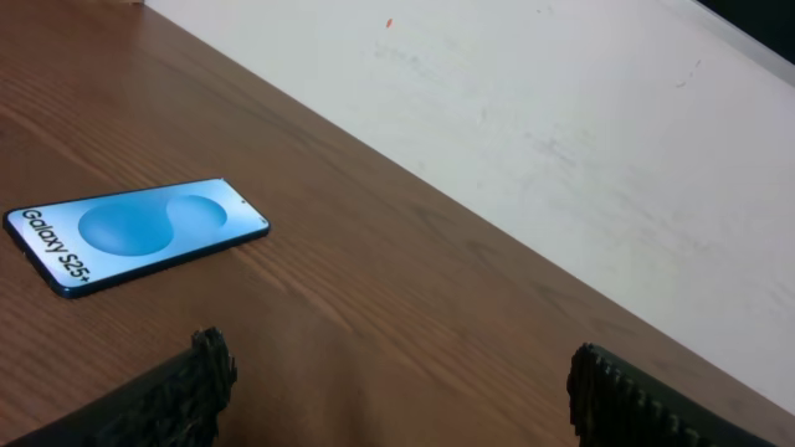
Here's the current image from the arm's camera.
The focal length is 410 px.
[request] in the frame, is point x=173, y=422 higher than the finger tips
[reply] No.
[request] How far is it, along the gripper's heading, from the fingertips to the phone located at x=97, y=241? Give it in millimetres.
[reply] The axial distance from the jaws to the phone located at x=97, y=241 is 158 millimeters.
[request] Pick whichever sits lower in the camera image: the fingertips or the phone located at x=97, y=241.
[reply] In the camera image, the fingertips appear lower than the phone located at x=97, y=241.
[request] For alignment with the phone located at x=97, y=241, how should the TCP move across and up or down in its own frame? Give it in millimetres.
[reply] The alignment correction needed for the phone located at x=97, y=241 in gripper coordinates is 198 millimeters to the left and 53 millimeters down.
